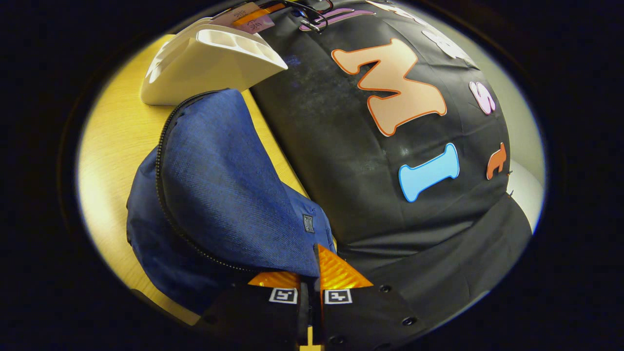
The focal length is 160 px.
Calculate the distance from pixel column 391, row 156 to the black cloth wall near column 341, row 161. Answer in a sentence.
The Euclidean distance from pixel column 391, row 156 to the black cloth wall near column 341, row 161 measures 175 millimetres.
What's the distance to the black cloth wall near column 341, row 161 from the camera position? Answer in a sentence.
The black cloth wall near column 341, row 161 is at a depth of 506 millimetres.
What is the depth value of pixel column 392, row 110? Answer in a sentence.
Pixel column 392, row 110 has a depth from the camera of 406 millimetres.
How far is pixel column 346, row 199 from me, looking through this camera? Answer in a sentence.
From the lens, pixel column 346, row 199 is about 559 millimetres away.
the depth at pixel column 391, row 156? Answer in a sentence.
The camera sees pixel column 391, row 156 at a depth of 474 millimetres.
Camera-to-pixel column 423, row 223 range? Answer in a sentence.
Pixel column 423, row 223 has a depth from the camera of 546 millimetres.
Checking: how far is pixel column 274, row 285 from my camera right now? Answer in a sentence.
Pixel column 274, row 285 sits 72 millimetres from the camera.
